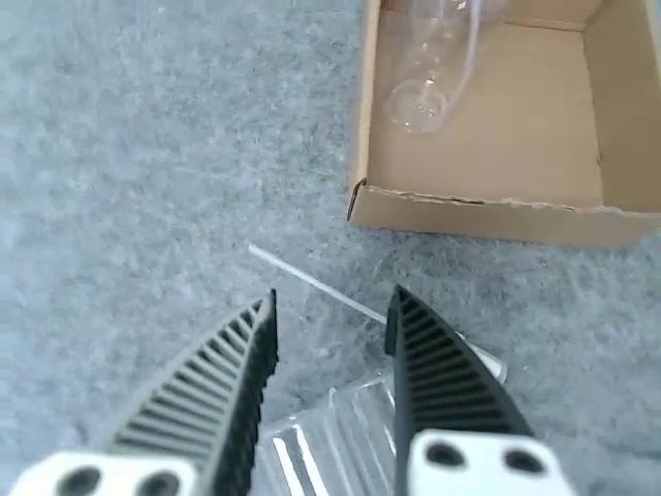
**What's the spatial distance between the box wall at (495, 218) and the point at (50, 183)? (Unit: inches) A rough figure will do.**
They're about 10 inches apart.

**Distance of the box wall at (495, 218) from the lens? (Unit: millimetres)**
The camera is 232 millimetres from the box wall at (495, 218).

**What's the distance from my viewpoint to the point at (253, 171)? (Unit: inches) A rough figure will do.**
About 11 inches from the camera.

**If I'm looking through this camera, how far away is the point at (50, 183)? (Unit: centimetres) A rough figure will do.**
About 28 centimetres from the camera.

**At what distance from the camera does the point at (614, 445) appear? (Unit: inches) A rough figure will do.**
Maybe 9 inches.

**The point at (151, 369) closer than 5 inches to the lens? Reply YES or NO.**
NO

